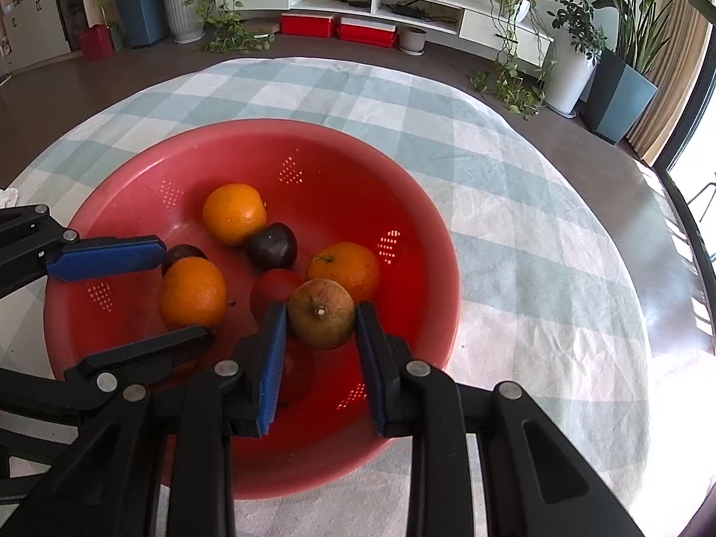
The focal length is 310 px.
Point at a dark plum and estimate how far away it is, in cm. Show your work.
Position in the image: (271, 244)
Opposite edges: (249, 261), (295, 239)
Apparent size = √((295 − 249)² + (261 − 239)²) = 51 px
Actual size ≈ 2.9 cm
Depth = focal length × actual size ÷ apparent size = 310 × 2.9 ÷ 51 = 17.6 cm
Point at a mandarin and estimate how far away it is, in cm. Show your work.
Position in the image: (343, 271)
Opposite edges: (316, 254), (379, 283)
Apparent size = √((379 − 316)² + (283 − 254)²) = 69 px
Actual size ≈ 3.5 cm
Depth = focal length × actual size ÷ apparent size = 310 × 3.5 ÷ 69 = 15.7 cm
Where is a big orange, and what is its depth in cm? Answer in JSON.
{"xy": [192, 293], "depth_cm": 12.1}
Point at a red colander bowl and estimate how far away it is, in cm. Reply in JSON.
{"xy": [425, 244], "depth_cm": 13.6}
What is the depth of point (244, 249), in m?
0.19
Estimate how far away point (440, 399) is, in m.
0.07
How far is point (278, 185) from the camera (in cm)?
20.0
